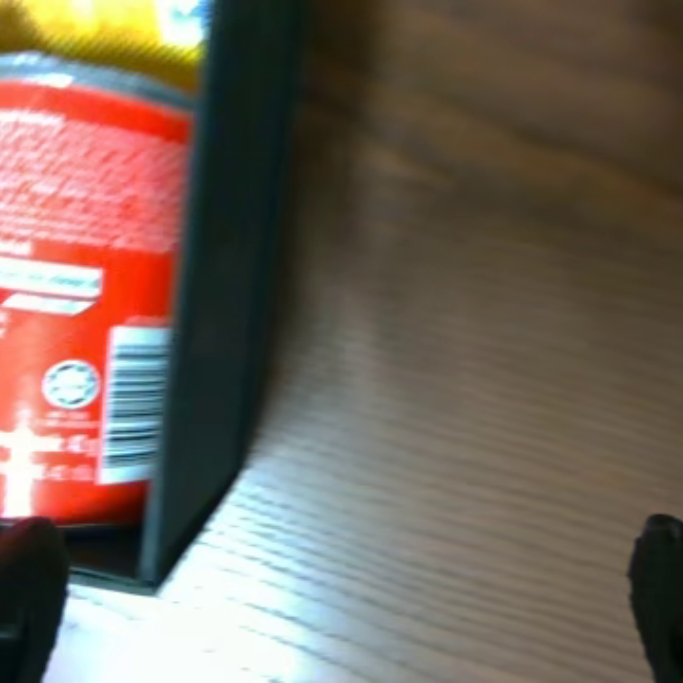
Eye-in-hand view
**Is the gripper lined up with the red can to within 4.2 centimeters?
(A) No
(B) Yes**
A

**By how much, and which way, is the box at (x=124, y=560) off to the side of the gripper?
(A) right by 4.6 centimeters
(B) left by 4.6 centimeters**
B

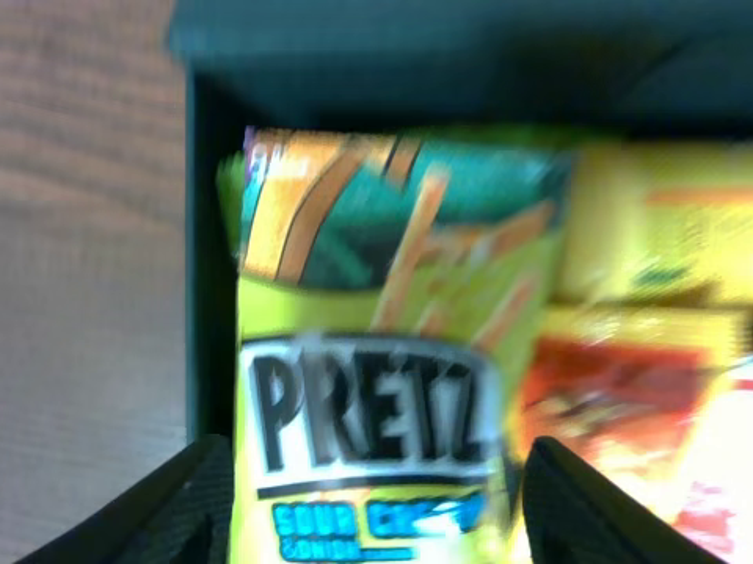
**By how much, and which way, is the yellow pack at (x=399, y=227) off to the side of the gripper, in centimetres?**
Right by 0.7 centimeters.

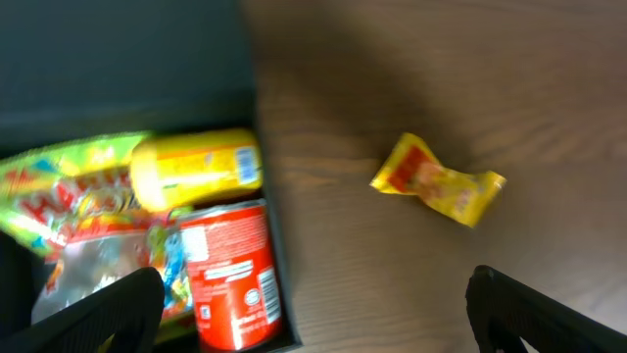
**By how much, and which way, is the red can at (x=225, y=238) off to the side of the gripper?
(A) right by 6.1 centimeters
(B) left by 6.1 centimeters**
B

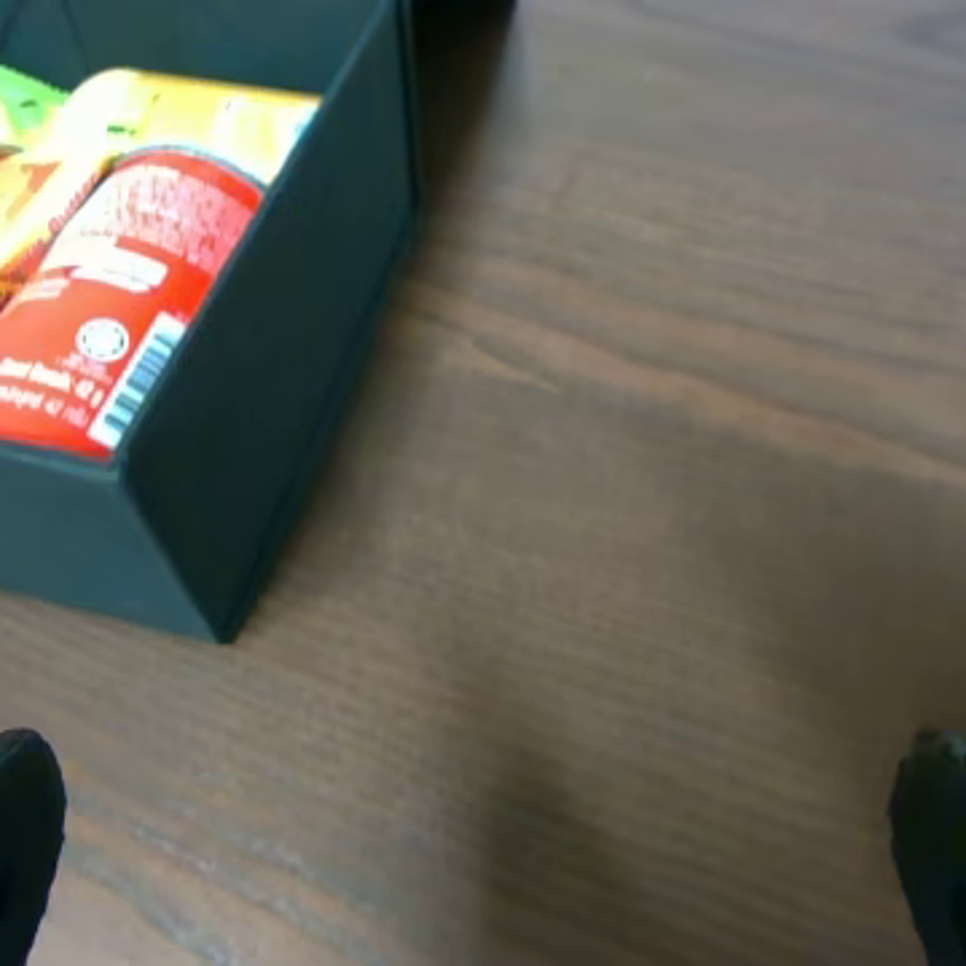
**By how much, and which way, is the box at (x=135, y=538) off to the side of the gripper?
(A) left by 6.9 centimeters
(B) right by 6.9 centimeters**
A

